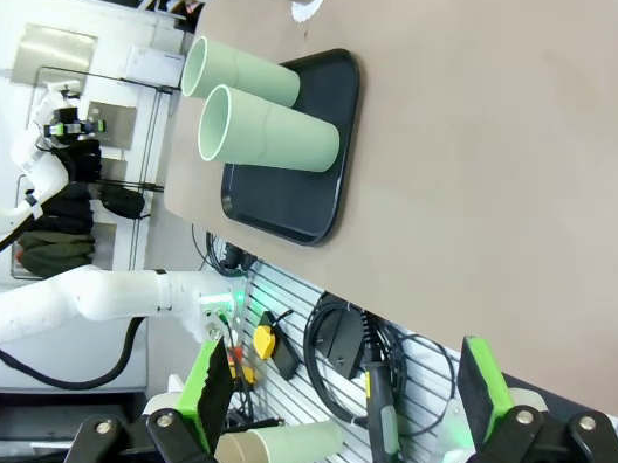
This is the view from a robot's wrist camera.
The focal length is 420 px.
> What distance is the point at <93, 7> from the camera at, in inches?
about 138.4 in
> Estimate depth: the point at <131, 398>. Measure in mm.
about 4750 mm
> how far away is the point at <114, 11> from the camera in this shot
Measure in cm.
about 363.2 cm
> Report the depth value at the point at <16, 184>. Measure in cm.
about 356.2 cm
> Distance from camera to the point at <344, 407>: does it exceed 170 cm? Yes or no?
no
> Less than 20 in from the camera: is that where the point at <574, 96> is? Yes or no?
yes
